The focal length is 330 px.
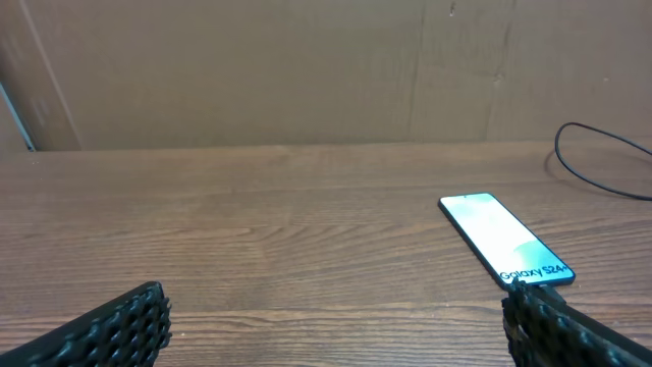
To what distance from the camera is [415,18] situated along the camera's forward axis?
529mm

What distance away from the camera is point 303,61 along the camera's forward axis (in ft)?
1.85

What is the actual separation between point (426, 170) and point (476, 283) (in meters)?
0.24

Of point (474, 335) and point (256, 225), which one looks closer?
point (474, 335)

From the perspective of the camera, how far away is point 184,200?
0.46 m

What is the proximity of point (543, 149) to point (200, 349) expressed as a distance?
0.62 m

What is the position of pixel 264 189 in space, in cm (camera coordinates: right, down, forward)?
(-9.1, 0.7, 48.2)

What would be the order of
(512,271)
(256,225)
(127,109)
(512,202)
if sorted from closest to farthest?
1. (512,271)
2. (256,225)
3. (512,202)
4. (127,109)

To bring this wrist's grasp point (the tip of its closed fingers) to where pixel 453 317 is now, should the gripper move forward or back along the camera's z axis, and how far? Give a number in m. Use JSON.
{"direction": "forward", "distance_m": 0.191}

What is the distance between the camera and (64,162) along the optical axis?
577 mm

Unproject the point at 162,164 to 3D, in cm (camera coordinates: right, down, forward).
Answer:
(-27.9, -3.3, 56.0)

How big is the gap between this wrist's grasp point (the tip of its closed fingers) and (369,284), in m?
0.24

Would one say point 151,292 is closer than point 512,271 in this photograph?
Yes

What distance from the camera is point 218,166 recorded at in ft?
1.80

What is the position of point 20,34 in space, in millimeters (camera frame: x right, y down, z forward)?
(-508, -249, 546)

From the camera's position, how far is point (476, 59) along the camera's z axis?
1.841ft

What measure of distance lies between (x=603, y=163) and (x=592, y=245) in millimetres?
256

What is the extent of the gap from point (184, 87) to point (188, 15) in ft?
0.39

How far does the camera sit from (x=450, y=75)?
0.57 metres

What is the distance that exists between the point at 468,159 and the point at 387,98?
0.18 metres

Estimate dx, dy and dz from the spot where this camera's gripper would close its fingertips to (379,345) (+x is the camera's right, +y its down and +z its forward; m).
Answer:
(0.043, 0.096, 0.171)

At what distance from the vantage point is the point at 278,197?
0.46m

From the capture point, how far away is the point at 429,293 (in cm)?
31.0

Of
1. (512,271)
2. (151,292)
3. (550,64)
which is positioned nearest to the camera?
(151,292)

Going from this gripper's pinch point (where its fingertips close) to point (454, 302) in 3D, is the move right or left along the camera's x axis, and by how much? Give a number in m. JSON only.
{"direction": "right", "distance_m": 0.118}

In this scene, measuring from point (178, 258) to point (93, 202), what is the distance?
20.4 centimetres

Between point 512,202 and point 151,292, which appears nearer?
point 151,292
